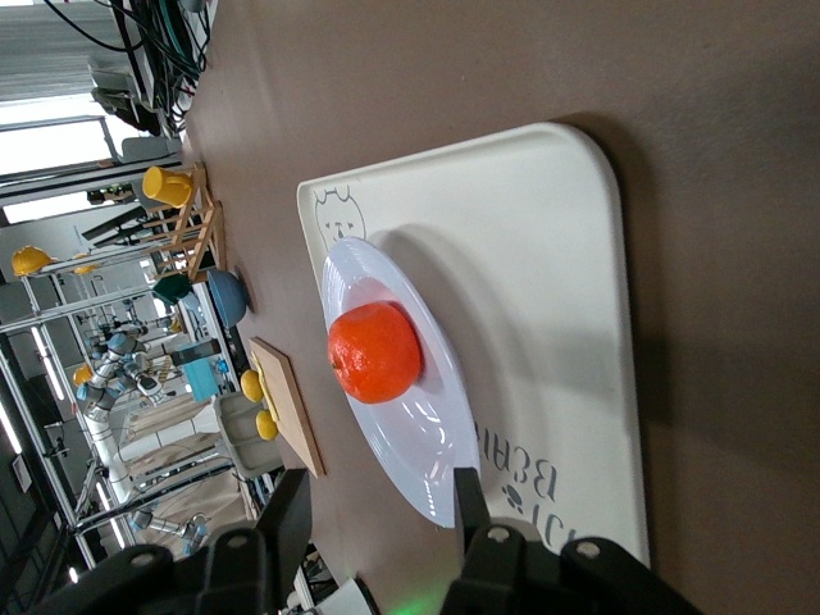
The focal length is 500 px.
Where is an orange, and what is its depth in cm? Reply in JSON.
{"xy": [374, 352], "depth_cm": 34.1}
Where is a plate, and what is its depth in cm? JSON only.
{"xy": [419, 434], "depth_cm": 42.9}
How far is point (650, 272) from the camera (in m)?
0.19
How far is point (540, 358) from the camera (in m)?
0.26
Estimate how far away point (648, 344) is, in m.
0.20
